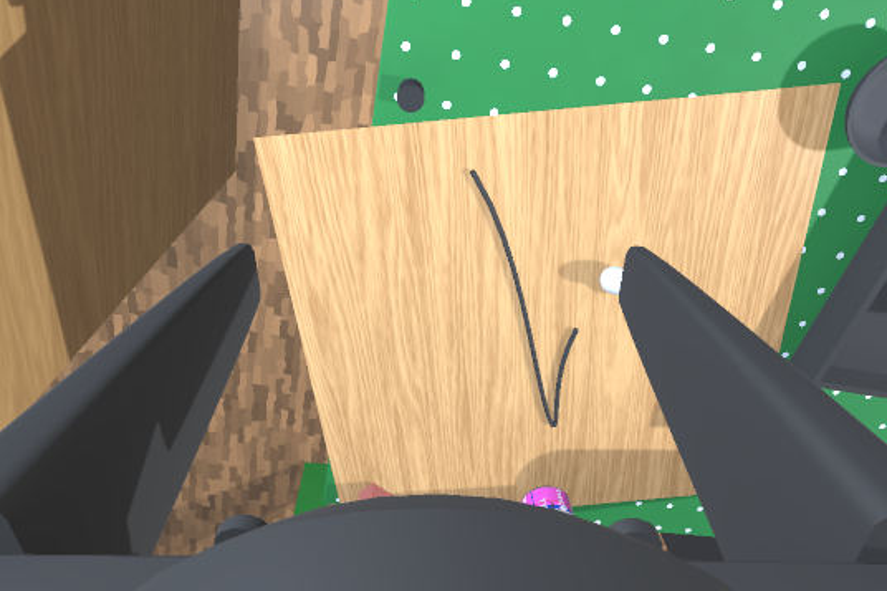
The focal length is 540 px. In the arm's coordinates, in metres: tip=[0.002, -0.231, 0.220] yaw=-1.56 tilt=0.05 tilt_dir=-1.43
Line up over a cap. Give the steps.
Cap: pixel (411, 95)
Where the gripper would land: (422, 67)
Gap right in the picture ≈ -0.008 m
Gap up in the picture ≈ -0.015 m
Picture right, in the arm's axes = (cos(yaw), sin(yaw)) = (cos(-1.56), sin(-1.56)) = (0.011, -1.000)
Picture up, in the arm's axes = (-sin(yaw), cos(yaw)) = (1.000, 0.011)
Move = gap right * picture right + gap up * picture up = -0.008 * (0.011, -1.000) + (-0.015) * (1.000, 0.011) = (-0.015, 0.008) m
Target = tip + move = (0.002, -0.231) + (-0.015, 0.008) = (-0.013, -0.223) m
Distance to move = sqrt((-0.015)^2 + 0.008^2) = 0.017 m
Lined up before the move (within 0.02 m)? 0.017 < 0.02, so yes
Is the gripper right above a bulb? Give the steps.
Bulb: pixel (611, 280)
Where the gripper would land: (422, 67)
Gap right in the picture ≈ 0.156 m
Gap up in the picture ≈ -0.169 m
Picture right, in the arm's axes = (cos(yaw), sin(yaw)) = (cos(-1.56), sin(-1.56)) = (0.011, -1.000)
Picture up, in the arm's axes = (-sin(yaw), cos(yaw)) = (1.000, 0.011)
Move = gap right * picture right + gap up * picture up = 0.156 * (0.011, -1.000) + (-0.169) * (1.000, 0.011) = (-0.167, -0.158) m
Target = tip + move = (0.002, -0.231) + (-0.167, -0.158) = (-0.165, -0.389) m
Distance to move = sqrt((-0.167)^2 + (-0.158)^2) = 0.230 m
Lined up (within 0.02 m)? 0.230 >= 0.02, so no
